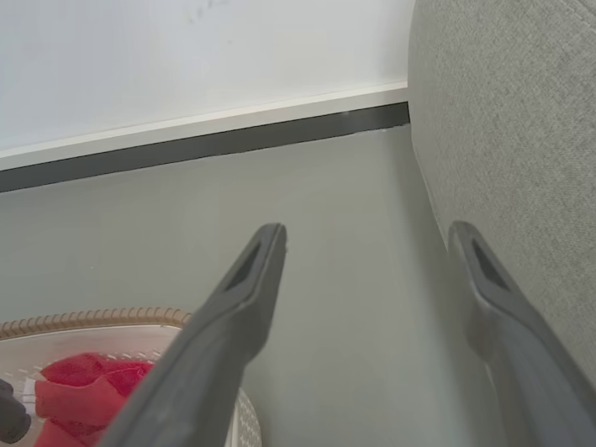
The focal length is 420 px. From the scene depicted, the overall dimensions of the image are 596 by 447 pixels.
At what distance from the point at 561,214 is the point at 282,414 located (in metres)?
0.325

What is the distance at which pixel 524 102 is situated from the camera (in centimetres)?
16.3

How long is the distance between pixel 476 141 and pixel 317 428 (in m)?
0.292

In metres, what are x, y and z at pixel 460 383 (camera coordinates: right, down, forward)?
(0.149, 0.149, 0.354)

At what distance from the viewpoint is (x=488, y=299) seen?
74mm

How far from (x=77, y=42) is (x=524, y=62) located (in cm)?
48.8

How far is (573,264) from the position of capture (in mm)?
131

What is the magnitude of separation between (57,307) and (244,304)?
509mm

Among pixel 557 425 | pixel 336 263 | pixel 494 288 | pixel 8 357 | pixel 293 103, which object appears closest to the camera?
pixel 557 425

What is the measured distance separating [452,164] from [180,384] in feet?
0.718

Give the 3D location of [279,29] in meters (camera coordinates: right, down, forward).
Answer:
(-0.020, -0.218, 0.470)

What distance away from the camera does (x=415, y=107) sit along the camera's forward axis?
1.083 feet

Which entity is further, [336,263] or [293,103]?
[293,103]

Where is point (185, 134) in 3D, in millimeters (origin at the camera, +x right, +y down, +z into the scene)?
(-143, -117, 569)

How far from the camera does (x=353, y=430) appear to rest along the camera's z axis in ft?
1.173

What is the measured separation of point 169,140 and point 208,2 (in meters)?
0.197

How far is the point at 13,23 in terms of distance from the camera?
479 mm

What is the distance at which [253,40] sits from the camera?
1.579ft

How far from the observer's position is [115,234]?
569mm

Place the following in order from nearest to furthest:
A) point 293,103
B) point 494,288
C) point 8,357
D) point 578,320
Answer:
point 494,288, point 578,320, point 8,357, point 293,103

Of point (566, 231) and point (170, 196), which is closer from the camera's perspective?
point (566, 231)

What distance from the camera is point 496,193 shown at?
0.611 feet

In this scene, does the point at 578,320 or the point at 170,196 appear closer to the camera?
the point at 578,320
